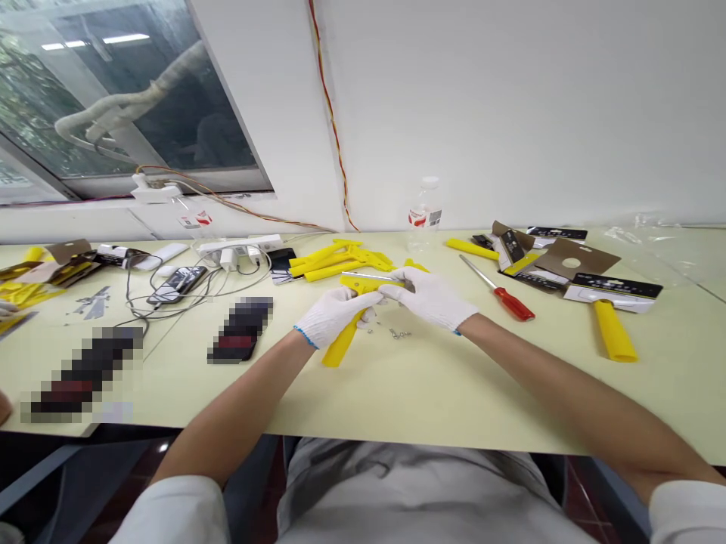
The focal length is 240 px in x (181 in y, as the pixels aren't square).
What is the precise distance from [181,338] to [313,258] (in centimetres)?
32.4

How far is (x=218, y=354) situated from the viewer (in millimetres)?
397

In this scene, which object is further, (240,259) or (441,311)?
(240,259)

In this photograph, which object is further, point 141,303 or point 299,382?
point 141,303

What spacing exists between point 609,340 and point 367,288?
1.276ft

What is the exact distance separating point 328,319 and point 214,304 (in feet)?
1.093

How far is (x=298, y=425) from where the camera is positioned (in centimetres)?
32.4

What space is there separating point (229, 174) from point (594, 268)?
0.973 m

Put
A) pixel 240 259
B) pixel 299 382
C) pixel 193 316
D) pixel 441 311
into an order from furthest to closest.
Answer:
1. pixel 240 259
2. pixel 193 316
3. pixel 299 382
4. pixel 441 311

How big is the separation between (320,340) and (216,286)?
0.370m

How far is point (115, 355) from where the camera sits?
0.428 metres

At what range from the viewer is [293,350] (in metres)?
0.310

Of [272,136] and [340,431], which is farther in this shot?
[272,136]

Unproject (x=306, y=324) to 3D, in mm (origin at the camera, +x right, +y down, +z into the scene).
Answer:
(-75, 92, 314)

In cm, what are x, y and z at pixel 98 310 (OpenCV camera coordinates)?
(-59.1, 11.5, 51.5)

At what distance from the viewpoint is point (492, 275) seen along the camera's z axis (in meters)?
0.532

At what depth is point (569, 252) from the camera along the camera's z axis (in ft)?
1.808

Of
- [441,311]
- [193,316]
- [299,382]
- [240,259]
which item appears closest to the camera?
[441,311]

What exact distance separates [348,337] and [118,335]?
444 mm

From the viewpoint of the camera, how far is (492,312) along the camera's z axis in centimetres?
44.8

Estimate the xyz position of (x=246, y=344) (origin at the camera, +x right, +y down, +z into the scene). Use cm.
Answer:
(-20.6, 17.0, 41.7)

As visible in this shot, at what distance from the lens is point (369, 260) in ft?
1.888

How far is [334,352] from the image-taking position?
0.356 meters
